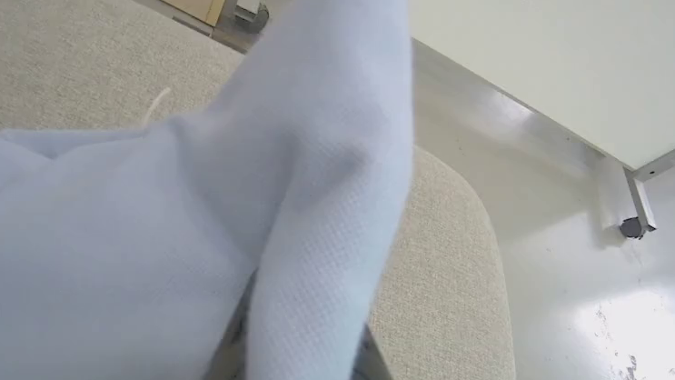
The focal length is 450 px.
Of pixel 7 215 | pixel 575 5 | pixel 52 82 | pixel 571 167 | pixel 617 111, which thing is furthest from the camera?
pixel 571 167

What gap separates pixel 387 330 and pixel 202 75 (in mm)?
207

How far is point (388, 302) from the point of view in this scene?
28.6 centimetres

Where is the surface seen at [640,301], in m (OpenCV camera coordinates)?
(0.746, 0.277, 1.161)

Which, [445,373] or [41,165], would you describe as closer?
[41,165]

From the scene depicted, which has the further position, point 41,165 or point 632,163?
point 632,163

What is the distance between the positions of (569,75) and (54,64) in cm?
108.5

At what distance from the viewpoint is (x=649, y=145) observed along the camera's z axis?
1220 mm

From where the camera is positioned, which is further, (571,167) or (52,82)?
(571,167)

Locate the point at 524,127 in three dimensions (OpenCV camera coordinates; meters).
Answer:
(0.510, -0.166, 1.317)

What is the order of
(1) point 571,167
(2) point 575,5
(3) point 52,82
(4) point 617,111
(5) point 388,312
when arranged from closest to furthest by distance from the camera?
(3) point 52,82 → (5) point 388,312 → (2) point 575,5 → (4) point 617,111 → (1) point 571,167

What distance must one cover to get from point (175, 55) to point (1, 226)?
18.3 centimetres

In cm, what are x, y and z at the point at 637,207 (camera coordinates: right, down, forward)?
(76.6, 5.0, 123.4)

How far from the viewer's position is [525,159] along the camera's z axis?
4.058ft

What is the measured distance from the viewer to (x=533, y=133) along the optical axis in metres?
1.326

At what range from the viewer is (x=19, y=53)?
0.234m

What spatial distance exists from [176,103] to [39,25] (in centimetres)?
9.0

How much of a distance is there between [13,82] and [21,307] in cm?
14.1

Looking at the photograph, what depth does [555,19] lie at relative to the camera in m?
0.978

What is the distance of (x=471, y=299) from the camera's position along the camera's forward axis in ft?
1.119

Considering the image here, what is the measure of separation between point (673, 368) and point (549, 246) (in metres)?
0.411

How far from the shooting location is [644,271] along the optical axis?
124.0cm

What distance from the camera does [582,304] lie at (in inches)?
41.03
